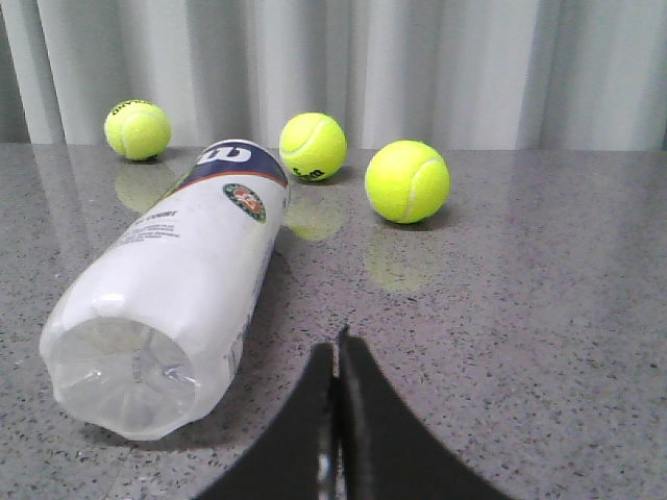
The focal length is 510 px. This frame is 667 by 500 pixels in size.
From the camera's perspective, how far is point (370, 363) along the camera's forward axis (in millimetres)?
100

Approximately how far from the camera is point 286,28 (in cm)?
59.4

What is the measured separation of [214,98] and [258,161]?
33.8 cm

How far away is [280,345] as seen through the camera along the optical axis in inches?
10.65

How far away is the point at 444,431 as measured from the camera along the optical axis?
0.217 m

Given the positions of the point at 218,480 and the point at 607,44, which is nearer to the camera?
the point at 218,480

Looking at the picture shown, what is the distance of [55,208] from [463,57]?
0.463m

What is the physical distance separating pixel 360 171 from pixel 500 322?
0.297 meters

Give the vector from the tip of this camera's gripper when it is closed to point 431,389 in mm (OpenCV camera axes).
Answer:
(45, 39, 124)

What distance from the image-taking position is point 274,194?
1.066 feet

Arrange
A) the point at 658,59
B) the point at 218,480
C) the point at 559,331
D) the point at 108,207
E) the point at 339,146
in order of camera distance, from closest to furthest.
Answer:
the point at 218,480
the point at 559,331
the point at 108,207
the point at 339,146
the point at 658,59

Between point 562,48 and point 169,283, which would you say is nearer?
point 169,283

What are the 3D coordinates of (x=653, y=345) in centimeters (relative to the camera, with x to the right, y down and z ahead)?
(17.1, 5.7, 27.3)

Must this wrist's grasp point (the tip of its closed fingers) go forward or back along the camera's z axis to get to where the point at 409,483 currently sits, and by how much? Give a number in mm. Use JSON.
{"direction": "back", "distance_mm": 53}

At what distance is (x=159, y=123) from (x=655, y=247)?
0.483 m

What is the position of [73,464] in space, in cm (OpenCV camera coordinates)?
(-10.1, 8.9, 20.3)

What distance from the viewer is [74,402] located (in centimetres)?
20.0

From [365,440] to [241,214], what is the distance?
205 millimetres

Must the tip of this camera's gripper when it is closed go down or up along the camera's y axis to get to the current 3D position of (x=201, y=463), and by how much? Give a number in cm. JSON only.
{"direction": "down", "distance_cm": 5.7}

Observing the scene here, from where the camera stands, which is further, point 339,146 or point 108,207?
point 339,146

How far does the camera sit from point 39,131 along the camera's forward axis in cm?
65.8

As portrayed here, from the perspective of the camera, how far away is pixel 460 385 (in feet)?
0.797

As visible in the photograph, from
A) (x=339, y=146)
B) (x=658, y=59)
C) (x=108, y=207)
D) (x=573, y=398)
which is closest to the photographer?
(x=573, y=398)

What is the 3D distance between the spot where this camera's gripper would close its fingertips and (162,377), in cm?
10.5

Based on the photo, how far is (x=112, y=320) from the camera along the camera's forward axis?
0.184 metres

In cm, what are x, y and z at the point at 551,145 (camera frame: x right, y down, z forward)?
(28.0, -11.7, 65.2)

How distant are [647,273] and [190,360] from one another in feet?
1.007
